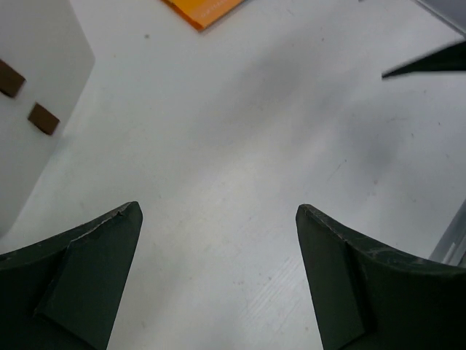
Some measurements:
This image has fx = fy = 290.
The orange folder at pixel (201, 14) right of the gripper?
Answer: No
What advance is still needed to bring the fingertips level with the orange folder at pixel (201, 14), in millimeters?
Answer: 369mm
